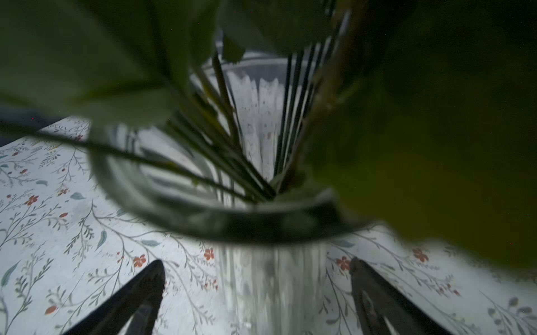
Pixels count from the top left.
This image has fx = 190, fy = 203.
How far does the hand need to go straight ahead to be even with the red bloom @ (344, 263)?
8.5 centimeters.
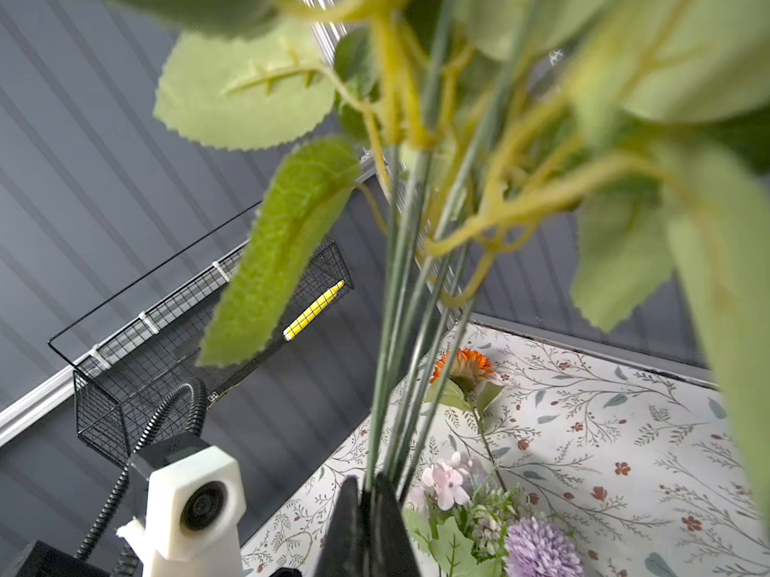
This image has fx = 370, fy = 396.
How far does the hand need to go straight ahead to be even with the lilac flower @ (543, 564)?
10.2 centimeters.
